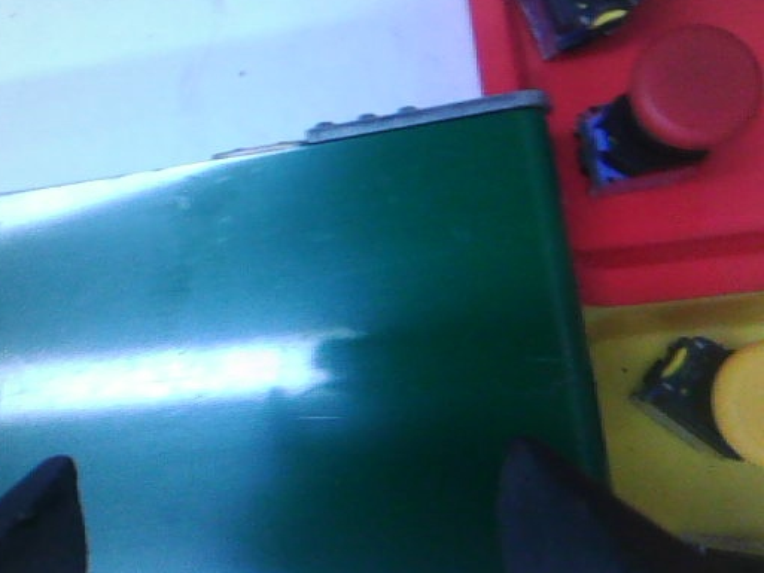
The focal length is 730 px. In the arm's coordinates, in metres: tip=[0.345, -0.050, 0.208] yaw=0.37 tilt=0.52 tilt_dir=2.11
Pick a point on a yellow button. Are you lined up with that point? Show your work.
Yellow button: at (739, 381)
Going straight down, the gripper lands at: (335, 462)
Gap right in the image: about 0.118 m
Gap up in the image: about 0.023 m
Image right, in the arm's axes = (cos(yaw), sin(yaw)) = (cos(0.37), sin(0.37)) = (0.932, 0.362)
Image up, in the arm's axes = (-sin(yaw), cos(yaw)) = (-0.362, 0.932)
Move = gap right * image right + gap up * image up = 0.118 * (0.932, 0.362) + 0.023 * (-0.362, 0.932) = (0.102, 0.064) m
Target = tip + move = (0.345, -0.050) + (0.102, 0.064) = (0.447, 0.014) m
Length of the move = sqrt(0.102^2 + 0.064^2) = 0.120 m
Lined up (within 0.02 m)? 0.120 >= 0.02, so no
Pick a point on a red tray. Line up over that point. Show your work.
Red tray: at (685, 240)
Going straight down, the gripper lands at: (335, 462)
Gap right in the image: about 0.136 m
Gap up in the image: about 0.080 m
Image right, in the arm's axes = (cos(yaw), sin(yaw)) = (cos(0.37), sin(0.37)) = (0.932, 0.362)
Image up, in the arm's axes = (-sin(yaw), cos(yaw)) = (-0.362, 0.932)
Move = gap right * image right + gap up * image up = 0.136 * (0.932, 0.362) + 0.080 * (-0.362, 0.932) = (0.098, 0.124) m
Target = tip + move = (0.345, -0.050) + (0.098, 0.124) = (0.443, 0.074) m
Length of the move = sqrt(0.098^2 + 0.124^2) = 0.158 m
Lined up before the move (within 0.02 m)? 0.158 >= 0.02, so no
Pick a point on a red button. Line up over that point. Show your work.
Red button: at (696, 78)
Going straight down, the gripper lands at: (335, 462)
Gap right in the image: about 0.111 m
Gap up in the image: about 0.112 m
Image right, in the arm's axes = (cos(yaw), sin(yaw)) = (cos(0.37), sin(0.37)) = (0.932, 0.362)
Image up, in the arm's axes = (-sin(yaw), cos(yaw)) = (-0.362, 0.932)
Move = gap right * image right + gap up * image up = 0.111 * (0.932, 0.362) + 0.112 * (-0.362, 0.932) = (0.063, 0.145) m
Target = tip + move = (0.345, -0.050) + (0.063, 0.145) = (0.408, 0.095) m
Length of the move = sqrt(0.063^2 + 0.145^2) = 0.158 m
Lined up before the move (within 0.02 m)? 0.158 >= 0.02, so no
